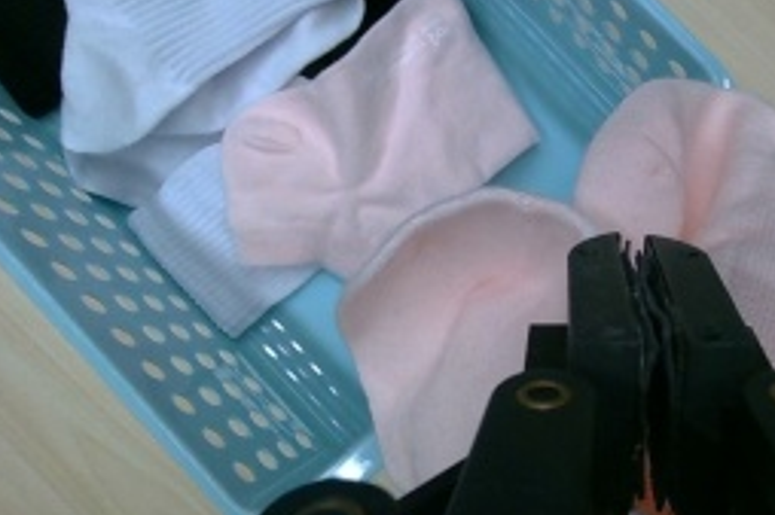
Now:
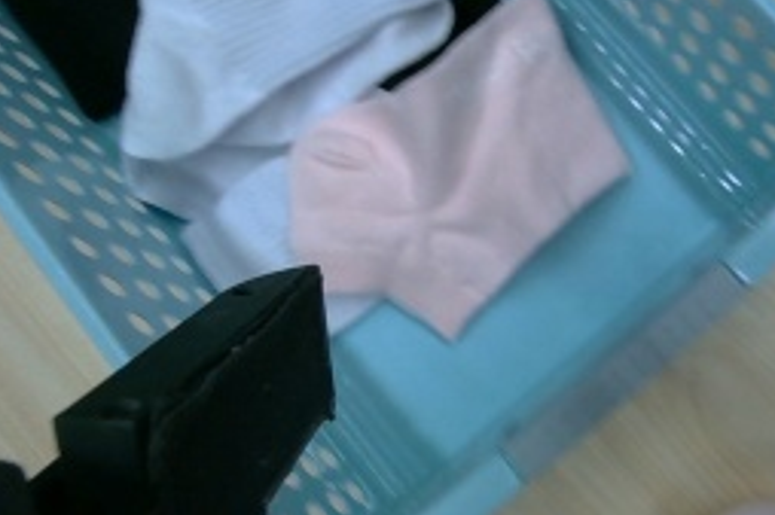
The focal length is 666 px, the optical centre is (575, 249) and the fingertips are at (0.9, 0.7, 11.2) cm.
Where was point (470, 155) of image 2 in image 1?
[388, 134]
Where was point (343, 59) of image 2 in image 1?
[264, 50]
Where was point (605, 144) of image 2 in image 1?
[513, 117]
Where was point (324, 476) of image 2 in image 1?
[275, 427]
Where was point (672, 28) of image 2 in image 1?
[567, 10]
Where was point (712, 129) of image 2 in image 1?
[612, 98]
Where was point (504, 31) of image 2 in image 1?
[412, 18]
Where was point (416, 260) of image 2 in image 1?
[346, 232]
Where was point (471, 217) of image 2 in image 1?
[393, 191]
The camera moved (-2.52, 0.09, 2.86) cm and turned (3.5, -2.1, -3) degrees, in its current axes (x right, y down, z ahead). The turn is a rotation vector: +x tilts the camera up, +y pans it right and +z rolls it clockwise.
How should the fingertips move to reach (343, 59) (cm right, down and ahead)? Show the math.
Same point in image 1: (264, 50)
Lens distortion: small
Without the rotation = (264, 50) rotated by (-3.5, 2.1, 3) degrees = (307, 82)
Shift in x = 307 - 343 = -36 px
Pixels from centre = 307 - 575 = -268 px
Depth = (focal length * move right - pixels from centre * move ahead) / shift = (666 * (-2.52) - (-268) * 2.86) / (-36) = (-1678.32 - (-766.48)) / (-36) = -911.84 / (-36) = 25.3 cm
Right of the camera = (x - centre x) * depth / focal length = (343 - 575) * 25.3 / 666 = -8.8 cm
Down from the camera = (y - centre y) * depth / focal length = (59 - 249) * 25.3 / 666 = -7.2 cm
From the fingertips = (right, down, depth) - fingertips = (-8.8, -7.2, 25.3) - (0.9, 0.7, 11.2) = (-9.7, -7.9, 14.1) cm
Between the fingers? no
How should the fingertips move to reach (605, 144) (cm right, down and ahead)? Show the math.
Same point in image 1: (513, 117)
Lens distortion: small
Without the rotation = (513, 117) rotated by (-3.5, 2.1, 3) degrees = (544, 157)
Shift in x = 544 - 605 = -61 px
Pixels from centre = 544 - 575 = -31 px
Depth = (focal length * move right - pixels from centre * move ahead) / shift = (666 * (-2.52) - (-31) * 2.86) / (-61) = (-1678.32 - (-88.66)) / (-61) = -1589.66 / (-61) = 26.1 cm
Right of the camera = (x - centre x) * depth / focal length = (605 - 575) * 26.1 / 666 = 1.2 cm
Down from the camera = (y - centre y) * depth / focal length = (144 - 249) * 26.1 / 666 = -4.1 cm
From the fingertips = (right, down, depth) - fingertips = (1.2, -4.1, 26.1) - (0.9, 0.7, 11.2) = (0.3, -4.8, 14.9) cm
Between the fingers? no
